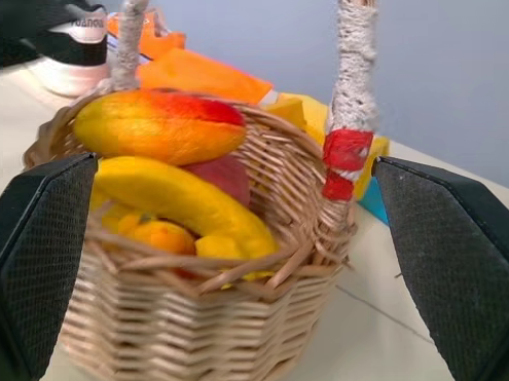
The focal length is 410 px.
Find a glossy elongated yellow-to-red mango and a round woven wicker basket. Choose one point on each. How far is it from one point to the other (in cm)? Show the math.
Glossy elongated yellow-to-red mango: pixel (159, 125), depth ≈ 25.4 cm
Round woven wicker basket: pixel (180, 316), depth ≈ 17.8 cm
Gap across the image ≈ 9.0 cm
Depth gap = 25.4 - 17.8 = 7.6 cm
Total distance = sqrt(gap across the image^2 + depth gap^2) = sqrt(9.0^2 + 7.6^2) = 11.8 cm
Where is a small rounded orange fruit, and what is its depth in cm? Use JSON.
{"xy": [161, 236], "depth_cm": 23.6}
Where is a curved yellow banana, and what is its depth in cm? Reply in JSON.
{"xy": [180, 203], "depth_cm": 25.7}
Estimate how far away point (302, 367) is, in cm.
23.2
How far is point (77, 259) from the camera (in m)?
0.087
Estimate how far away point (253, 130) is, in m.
0.317
